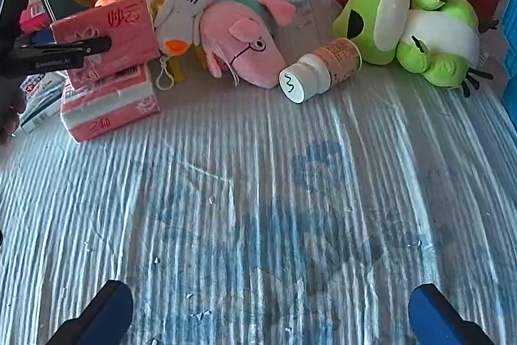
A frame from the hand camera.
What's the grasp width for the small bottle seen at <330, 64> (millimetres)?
Best guess: 47 mm.
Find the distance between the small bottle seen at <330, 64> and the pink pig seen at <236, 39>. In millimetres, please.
Somewhere around 113 mm.
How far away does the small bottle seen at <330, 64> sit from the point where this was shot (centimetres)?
Approximately 37.0 cm.
